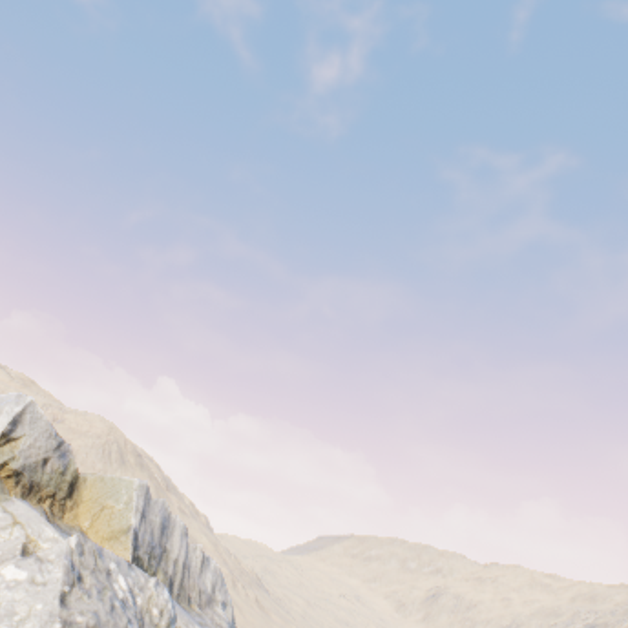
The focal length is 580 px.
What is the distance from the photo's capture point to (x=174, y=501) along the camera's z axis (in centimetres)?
7768

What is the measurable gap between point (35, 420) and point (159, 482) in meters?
58.5

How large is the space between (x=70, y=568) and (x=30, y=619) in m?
2.06

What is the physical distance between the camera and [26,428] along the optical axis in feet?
76.4

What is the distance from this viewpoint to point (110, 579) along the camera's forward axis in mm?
17225

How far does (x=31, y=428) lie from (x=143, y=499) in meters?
5.78

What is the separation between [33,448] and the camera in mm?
23477

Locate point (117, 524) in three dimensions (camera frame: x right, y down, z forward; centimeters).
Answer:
(-853, 905, 2449)

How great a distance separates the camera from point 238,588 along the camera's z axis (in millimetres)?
66857

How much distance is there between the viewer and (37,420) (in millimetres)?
23927

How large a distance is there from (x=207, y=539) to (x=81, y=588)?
63.4 metres

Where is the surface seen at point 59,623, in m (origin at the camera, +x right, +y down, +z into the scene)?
(-6.03, 7.25, 13.30)

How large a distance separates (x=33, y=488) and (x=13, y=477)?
3.74 ft

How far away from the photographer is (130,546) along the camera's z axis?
23.7 m

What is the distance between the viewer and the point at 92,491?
25703mm

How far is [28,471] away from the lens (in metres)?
23.0

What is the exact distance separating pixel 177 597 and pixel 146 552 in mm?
3949

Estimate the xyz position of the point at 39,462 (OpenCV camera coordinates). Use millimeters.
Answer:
(-11641, 6275, 23593)
